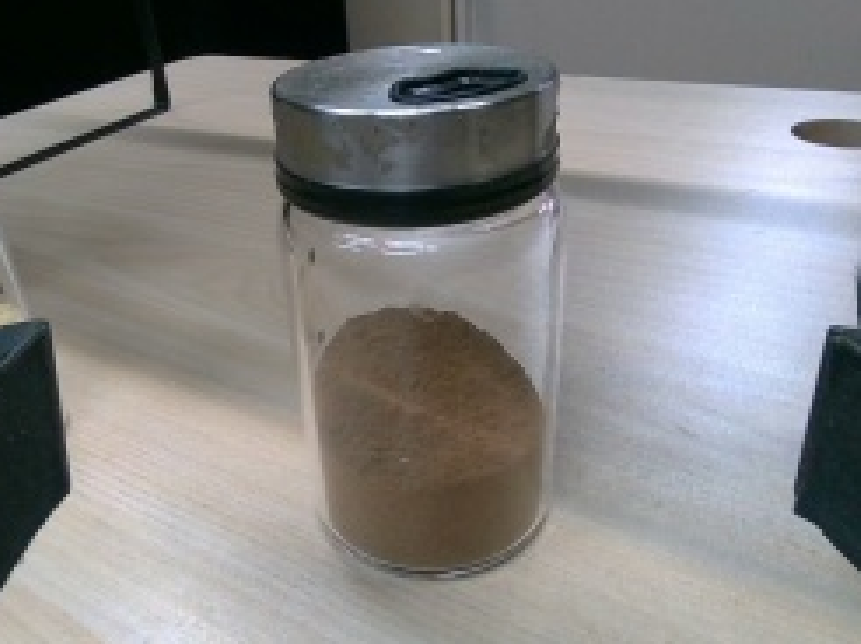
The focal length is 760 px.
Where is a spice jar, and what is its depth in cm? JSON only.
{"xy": [414, 127], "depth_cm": 12.6}
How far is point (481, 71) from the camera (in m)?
0.140
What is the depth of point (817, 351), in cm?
23.5
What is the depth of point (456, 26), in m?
1.808
